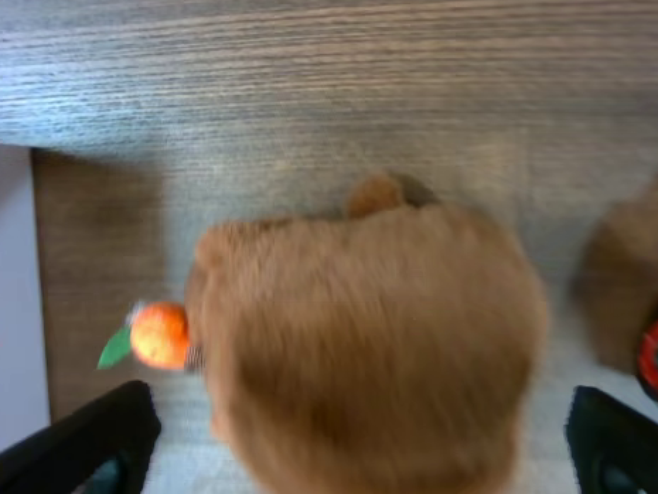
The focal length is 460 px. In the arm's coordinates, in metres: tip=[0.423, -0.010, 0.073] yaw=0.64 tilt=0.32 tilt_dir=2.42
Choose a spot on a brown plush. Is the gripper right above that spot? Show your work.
Brown plush: at (316, 326)
Spot straight below the gripper: (366, 365)
Error right in the picture ≈ -0.013 m
Error up in the picture ≈ 0.010 m
Picture right, in the arm's axes = (cos(yaw), sin(yaw)) = (cos(0.64), sin(0.64)) = (0.802, 0.597)
Picture up, in the arm's axes = (-sin(yaw), cos(yaw)) = (-0.597, 0.802)
Move = error right × picture right + error up × picture up = -0.013 × (0.802, 0.597) + 0.010 × (-0.597, 0.802) = (-0.016, 0.000) m
Target = tip + move = (0.423, -0.010) + (-0.016, 0.000) = (0.407, -0.010) m
Distance to move = √((-0.016)² + 0.000²) = 0.016 m
Lined up (within 0.02 m)? 0.016 < 0.02, so yes
